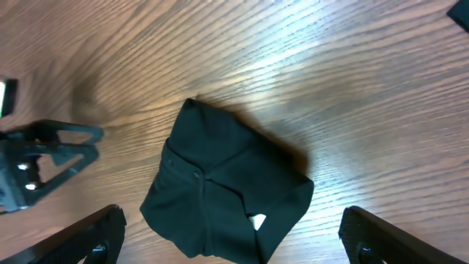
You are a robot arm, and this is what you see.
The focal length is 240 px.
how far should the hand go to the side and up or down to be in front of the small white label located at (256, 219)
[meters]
0.029 metres right, then 0.147 metres down
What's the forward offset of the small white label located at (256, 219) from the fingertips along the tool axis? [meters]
around 0.146 metres
